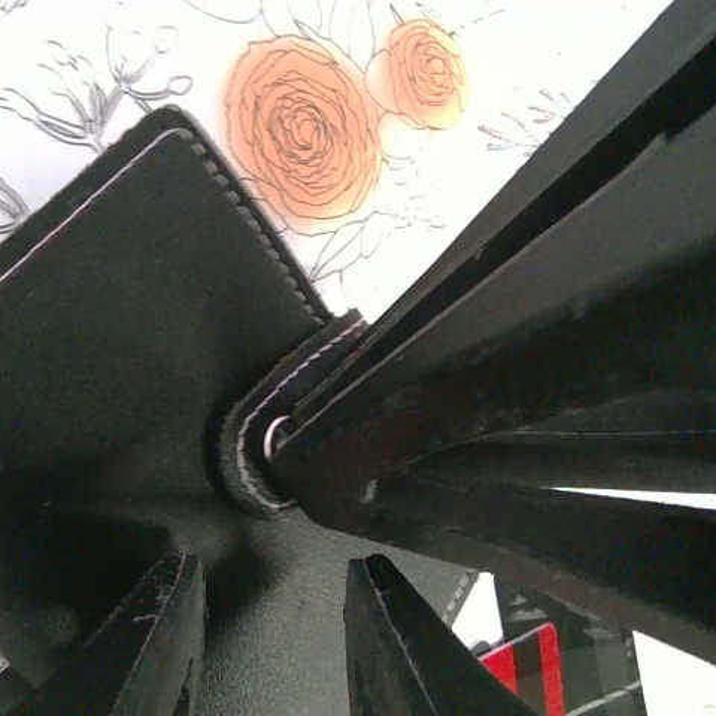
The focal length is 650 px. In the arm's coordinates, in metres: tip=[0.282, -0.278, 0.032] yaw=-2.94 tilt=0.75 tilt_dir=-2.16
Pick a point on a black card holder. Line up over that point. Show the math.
Black card holder: at (14, 433)
Going straight down, the gripper lands at: (242, 574)
Error right in the picture: about -0.035 m
Error up in the picture: about 0.024 m
Picture right, in the arm's axes = (cos(yaw), sin(yaw)) = (cos(-2.94), sin(-2.94)) = (-0.980, -0.200)
Picture up, in the arm's axes = (-sin(yaw), cos(yaw)) = (0.200, -0.980)
Move = error right * picture right + error up * picture up = -0.035 * (-0.980, -0.200) + 0.024 * (0.200, -0.980) = (0.039, -0.017) m
Target = tip + move = (0.282, -0.278) + (0.039, -0.017) = (0.321, -0.295) m
Length of the move = sqrt(0.039^2 + (-0.017)^2) = 0.043 m
Lined up already (within 0.02 m)? 0.043 >= 0.02, so no
